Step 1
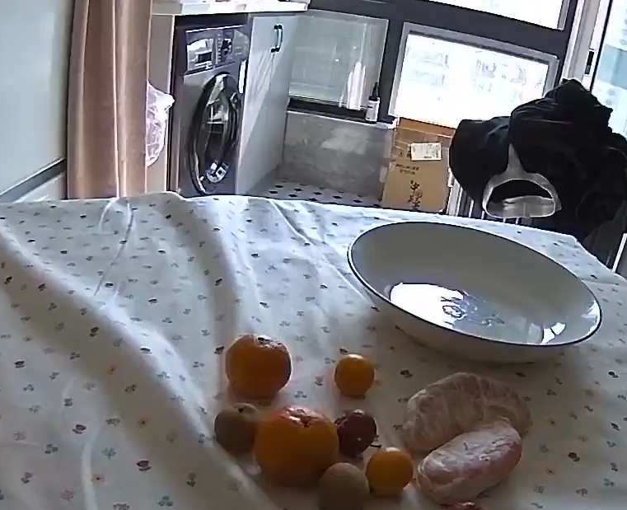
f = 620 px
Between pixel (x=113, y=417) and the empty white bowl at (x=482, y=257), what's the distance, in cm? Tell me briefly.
Around 35.8 cm.
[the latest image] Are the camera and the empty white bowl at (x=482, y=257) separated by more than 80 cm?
No
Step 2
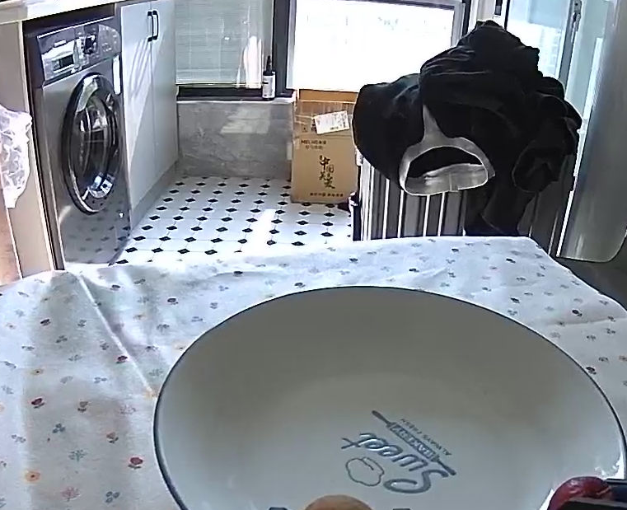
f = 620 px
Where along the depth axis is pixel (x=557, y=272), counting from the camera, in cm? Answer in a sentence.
I'd estimate 47.3 cm.
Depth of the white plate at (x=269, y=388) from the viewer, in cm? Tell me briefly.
Looks like 29.5 cm.
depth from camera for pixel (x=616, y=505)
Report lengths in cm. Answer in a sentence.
The depth is 14.3 cm.
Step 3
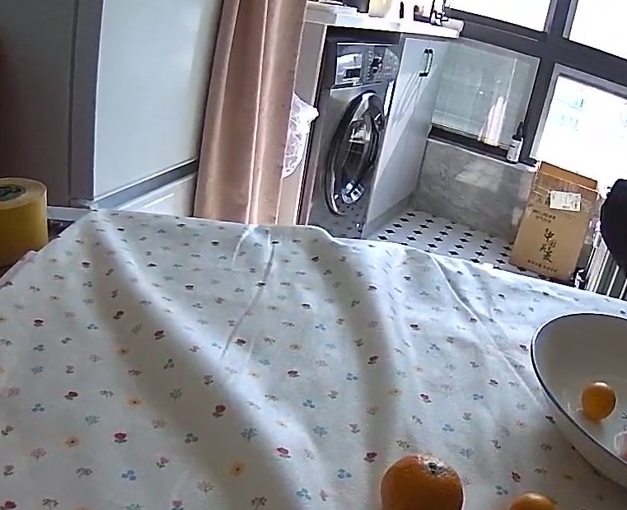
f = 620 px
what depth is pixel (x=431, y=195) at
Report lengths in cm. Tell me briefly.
Estimated at 297.0 cm.
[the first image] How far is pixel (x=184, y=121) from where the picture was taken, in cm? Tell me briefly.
About 181.7 cm.
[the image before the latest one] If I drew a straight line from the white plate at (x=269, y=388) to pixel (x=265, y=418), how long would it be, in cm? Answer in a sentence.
The distance is about 1.8 cm.
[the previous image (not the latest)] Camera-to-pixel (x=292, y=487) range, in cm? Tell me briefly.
Approximately 25.0 cm.
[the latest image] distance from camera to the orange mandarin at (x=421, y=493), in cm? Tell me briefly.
Looks like 26.0 cm.
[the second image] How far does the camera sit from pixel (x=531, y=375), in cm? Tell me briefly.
About 29.7 cm from the camera.
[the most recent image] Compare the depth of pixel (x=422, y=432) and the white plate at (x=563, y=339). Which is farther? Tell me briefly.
Farther: the white plate at (x=563, y=339)
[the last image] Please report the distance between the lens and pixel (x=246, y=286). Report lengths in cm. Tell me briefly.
Depth: 46.9 cm.
